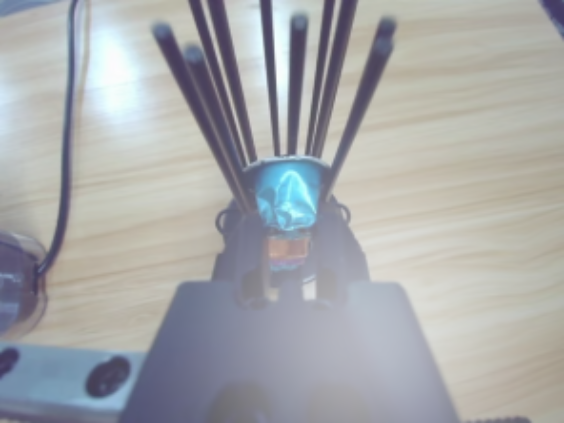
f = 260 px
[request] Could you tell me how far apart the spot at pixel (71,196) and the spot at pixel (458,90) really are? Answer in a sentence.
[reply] A straight line from the spot at pixel (71,196) to the spot at pixel (458,90) would be 416 mm long.
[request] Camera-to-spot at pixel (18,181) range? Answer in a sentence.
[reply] From the viewpoint of this photo, the spot at pixel (18,181) is 255 mm away.
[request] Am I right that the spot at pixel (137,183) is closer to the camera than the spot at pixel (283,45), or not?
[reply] yep
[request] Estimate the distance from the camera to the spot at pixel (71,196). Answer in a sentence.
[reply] The spot at pixel (71,196) has a depth from the camera of 252 mm.
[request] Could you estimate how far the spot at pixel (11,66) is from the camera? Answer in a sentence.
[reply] Seen from the camera, the spot at pixel (11,66) lies at a depth of 293 mm.
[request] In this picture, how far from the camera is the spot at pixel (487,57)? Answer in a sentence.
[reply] The camera depth at the spot at pixel (487,57) is 296 mm.
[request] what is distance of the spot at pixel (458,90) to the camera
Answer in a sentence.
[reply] Judging by eye, the spot at pixel (458,90) is 284 mm from the camera.
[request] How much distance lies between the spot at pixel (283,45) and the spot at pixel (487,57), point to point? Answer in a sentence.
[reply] The direct distance between the spot at pixel (283,45) and the spot at pixel (487,57) works out to 237 mm.
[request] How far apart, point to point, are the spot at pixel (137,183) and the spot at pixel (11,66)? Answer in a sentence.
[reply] Between the spot at pixel (137,183) and the spot at pixel (11,66), the distance is 241 mm.
